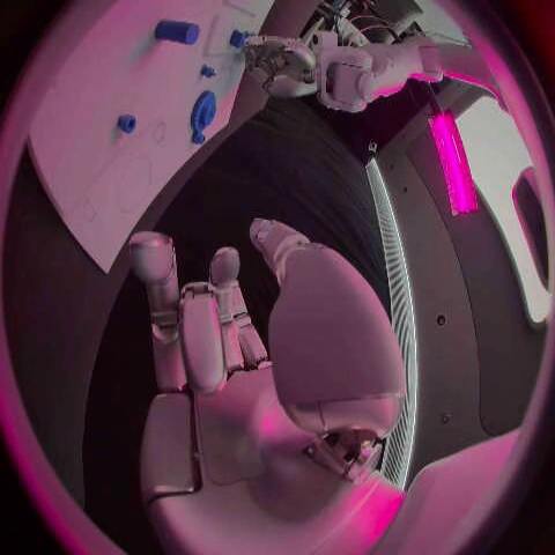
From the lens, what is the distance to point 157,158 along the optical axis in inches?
6.45

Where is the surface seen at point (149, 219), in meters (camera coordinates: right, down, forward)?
(-0.232, -0.087, 0.230)

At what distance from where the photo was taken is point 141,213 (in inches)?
7.28

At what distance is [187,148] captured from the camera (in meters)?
0.23

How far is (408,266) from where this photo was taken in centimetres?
160.3

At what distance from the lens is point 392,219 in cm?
201.8

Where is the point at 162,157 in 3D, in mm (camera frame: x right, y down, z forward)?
(-168, -145, 173)

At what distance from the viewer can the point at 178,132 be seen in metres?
0.18

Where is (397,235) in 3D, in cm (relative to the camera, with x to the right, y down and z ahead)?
(187.5, -51.1, 188.8)

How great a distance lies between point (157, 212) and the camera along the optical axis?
247 millimetres

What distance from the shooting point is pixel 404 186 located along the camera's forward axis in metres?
1.85

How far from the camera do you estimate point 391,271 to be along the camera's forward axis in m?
1.87
